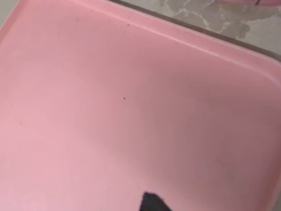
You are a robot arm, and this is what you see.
Q1. Compute the depth of the pink tray at (80, 87) in camera coordinates. Answer in mm.
A1. Around 266 mm.

Q2. 400 mm: is point (195, 61) farther than that from the camera? Return a boolean.
A2. False

Q3. Report the point-to-point distance between point (2, 139) and the pink tray at (80, 87). Answer in mm.
A3. Around 91 mm.

Q4. Is it point (184, 181) or point (19, 46) that's farther from the camera?
A4. Point (19, 46).

Q5. Would point (241, 191) be more than 100 mm from the camera in this shot? Return a boolean.
A5. True

Q6. I'd like the distance from the camera to point (2, 139). Answer in mm.
A6. Around 260 mm.

Q7. How far from the camera would you say point (241, 137) is? Answer in mm.
A7. Around 245 mm.

Q8. Point (272, 82): more than 400 mm from the lens or not? Return a boolean.
A8. False

